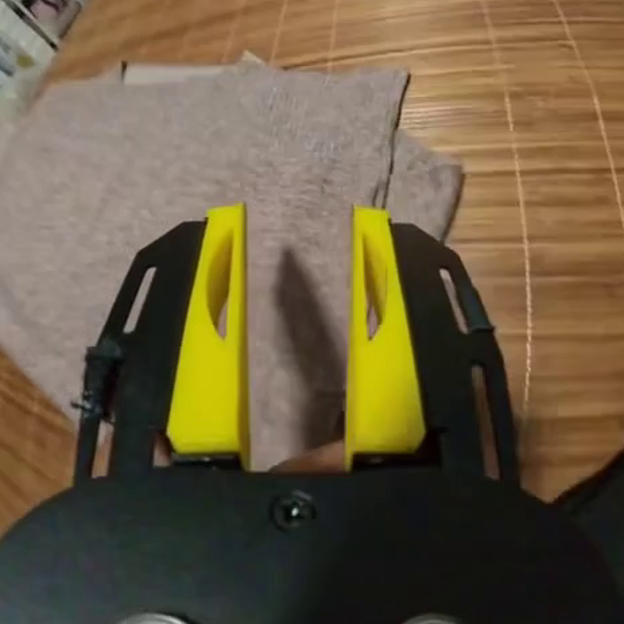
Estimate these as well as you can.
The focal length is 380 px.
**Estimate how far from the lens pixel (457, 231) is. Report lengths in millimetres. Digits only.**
236

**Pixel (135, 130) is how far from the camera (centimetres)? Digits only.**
34.7

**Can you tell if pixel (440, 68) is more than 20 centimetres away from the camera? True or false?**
true

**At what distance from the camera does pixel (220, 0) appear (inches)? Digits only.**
14.6

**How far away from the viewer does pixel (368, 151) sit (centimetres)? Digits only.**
25.1

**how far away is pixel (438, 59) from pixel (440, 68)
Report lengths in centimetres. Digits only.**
1.0

